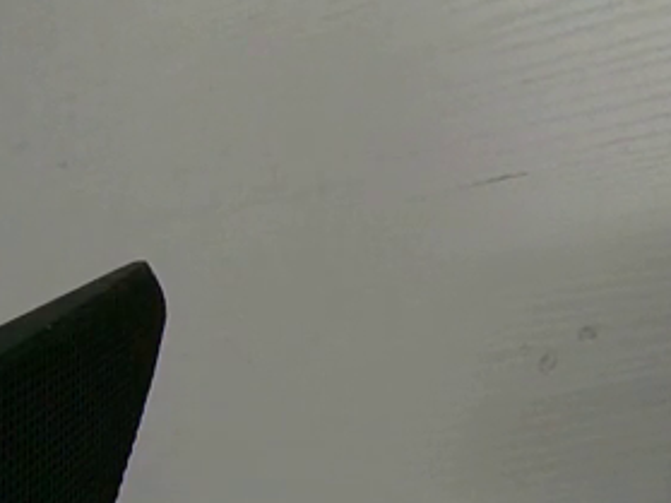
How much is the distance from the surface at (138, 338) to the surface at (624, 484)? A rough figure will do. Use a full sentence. A string stretched from the surface at (138, 338) to the surface at (624, 484) would measure 7 in.
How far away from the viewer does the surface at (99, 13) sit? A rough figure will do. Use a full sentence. The range from the camera to the surface at (99, 13) is 14 in.
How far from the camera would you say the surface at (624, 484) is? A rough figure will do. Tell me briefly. The depth at the surface at (624, 484) is 10 in.
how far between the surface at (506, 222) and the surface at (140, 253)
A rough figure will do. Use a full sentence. A string stretched from the surface at (506, 222) to the surface at (140, 253) would measure 6 in.
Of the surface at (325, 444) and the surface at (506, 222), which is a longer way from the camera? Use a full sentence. Ranking the surface at (325, 444) and the surface at (506, 222) by depth, the farther comes out as the surface at (325, 444).
